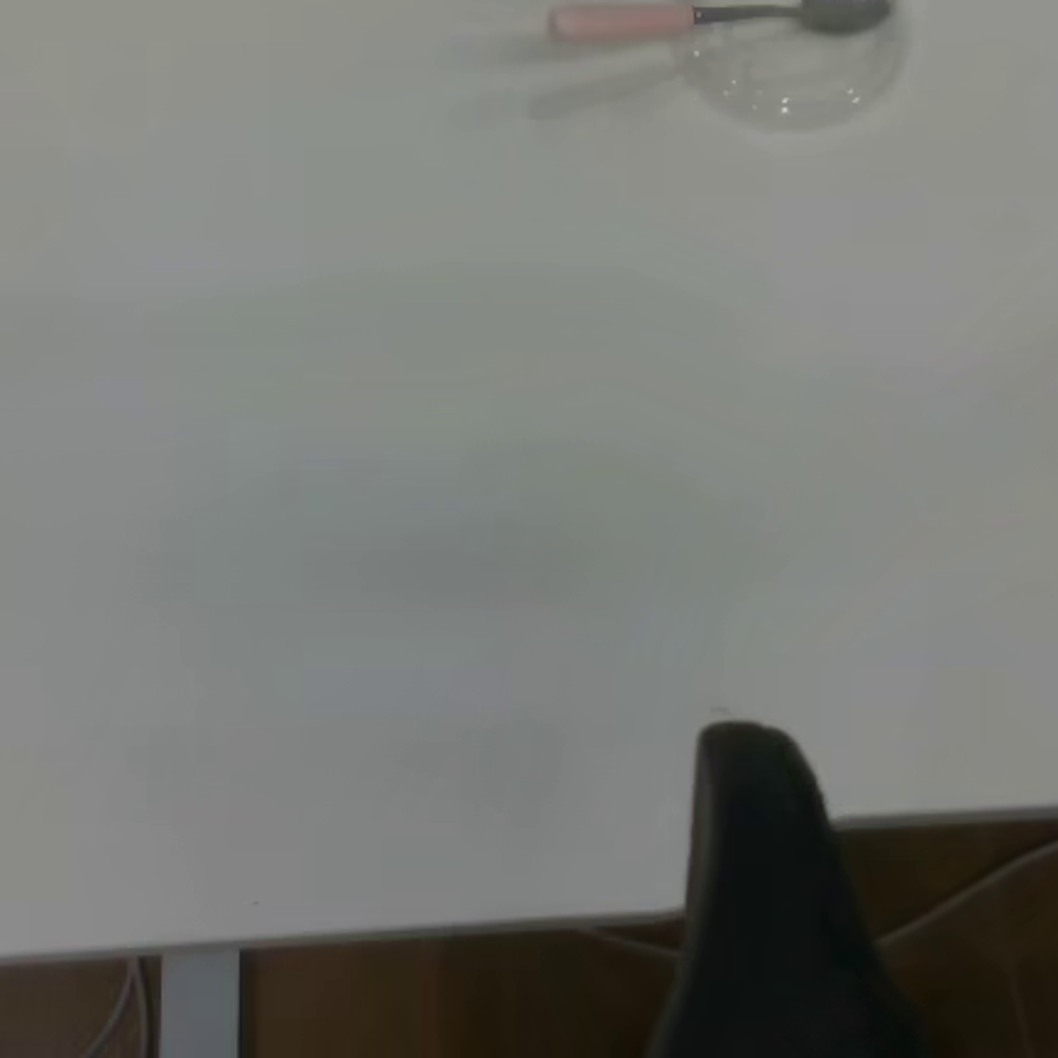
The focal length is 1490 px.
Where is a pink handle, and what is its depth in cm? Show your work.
Pixel: (582, 20)
Edge pixels: (548, 24), (692, 20)
Apparent size = sqrt((692 - 548)^2 + (24 - 20)^2) = 144 px
Actual size ≈ 5.6 cm
Depth = focal length * actual size / apparent size = 1490 * 5.6 / 144 = 57.9 cm
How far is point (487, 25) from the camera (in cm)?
58.6
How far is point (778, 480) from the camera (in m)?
0.503
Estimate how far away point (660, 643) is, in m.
0.479
